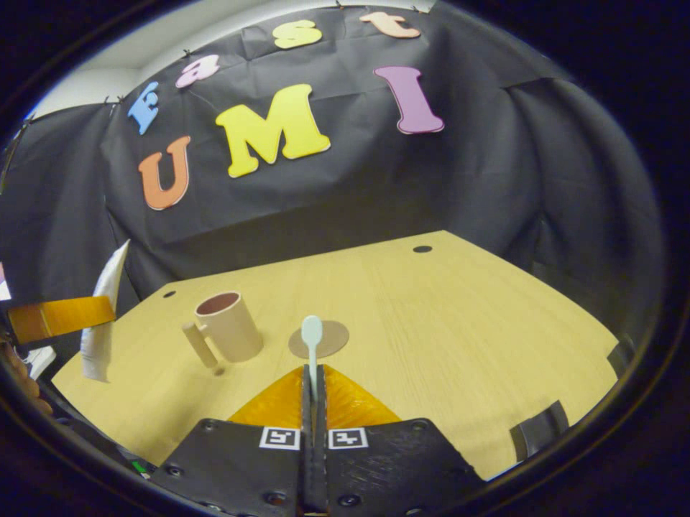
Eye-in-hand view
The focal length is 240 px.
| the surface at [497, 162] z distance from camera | 21.7 in |
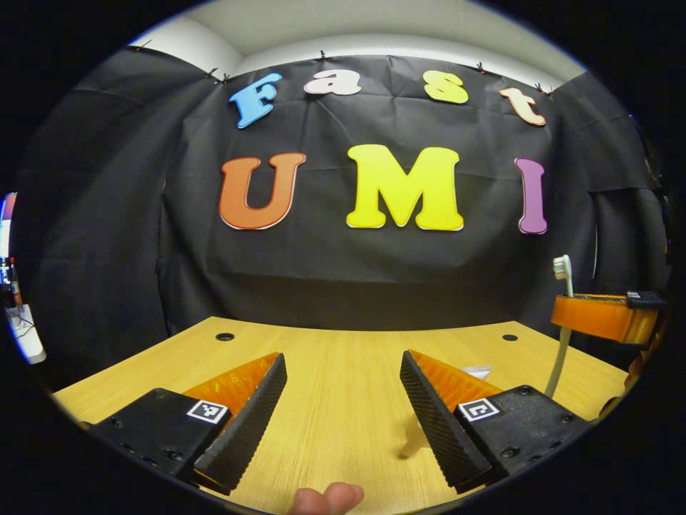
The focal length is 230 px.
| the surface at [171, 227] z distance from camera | 24.6 in |
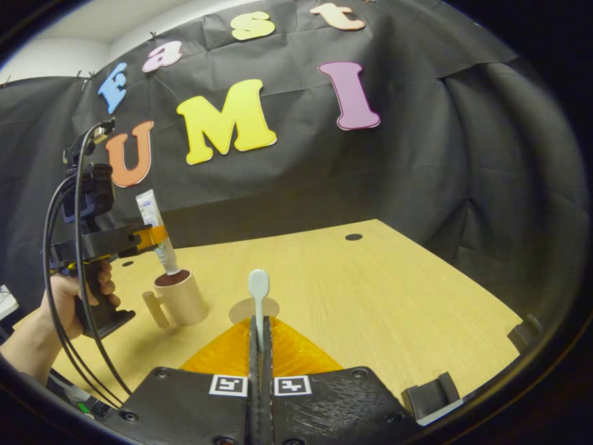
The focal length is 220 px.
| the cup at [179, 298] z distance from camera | 11.6 in |
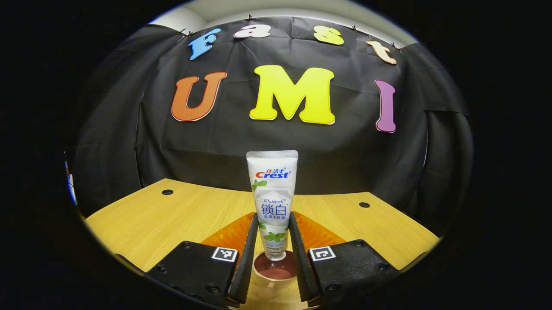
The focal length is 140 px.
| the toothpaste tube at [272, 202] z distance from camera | 4.4 in |
